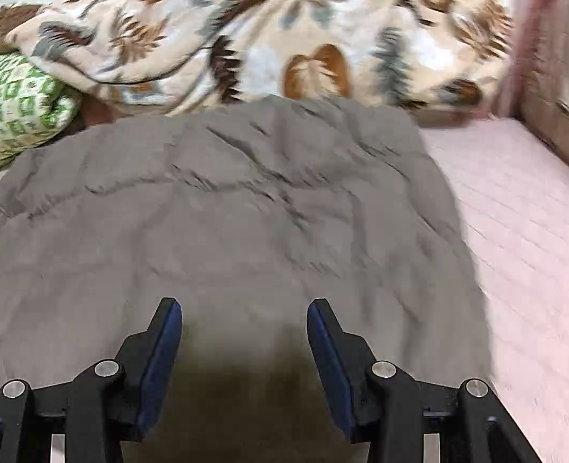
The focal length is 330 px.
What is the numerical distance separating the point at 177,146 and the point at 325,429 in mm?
236

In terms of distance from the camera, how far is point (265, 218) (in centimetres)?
20.2

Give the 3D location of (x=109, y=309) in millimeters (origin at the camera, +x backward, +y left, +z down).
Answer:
(-157, 95, 44)

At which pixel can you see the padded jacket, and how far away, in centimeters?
[217, 226], 19.2 centimeters

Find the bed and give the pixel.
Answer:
(540, 257)

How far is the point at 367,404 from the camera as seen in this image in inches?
2.77

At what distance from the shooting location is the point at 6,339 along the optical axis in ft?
0.481

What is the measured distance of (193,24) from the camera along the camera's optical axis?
0.452 m

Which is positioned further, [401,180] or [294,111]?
[294,111]

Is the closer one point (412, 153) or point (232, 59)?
point (412, 153)

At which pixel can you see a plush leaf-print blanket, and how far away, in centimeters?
(275, 18), 44.6 centimeters

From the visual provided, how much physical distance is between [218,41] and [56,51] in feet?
0.973

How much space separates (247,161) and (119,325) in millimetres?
153

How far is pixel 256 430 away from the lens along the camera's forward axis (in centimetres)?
13.1

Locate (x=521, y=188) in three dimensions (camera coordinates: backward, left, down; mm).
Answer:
(-350, -319, -53)

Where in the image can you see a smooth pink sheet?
(556, 279)

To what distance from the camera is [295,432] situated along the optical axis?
0.131 m

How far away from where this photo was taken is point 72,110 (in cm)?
49.0

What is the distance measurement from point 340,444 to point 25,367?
7.07 inches

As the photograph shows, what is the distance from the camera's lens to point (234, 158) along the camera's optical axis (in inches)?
9.77

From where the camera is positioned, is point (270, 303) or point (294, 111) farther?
point (294, 111)
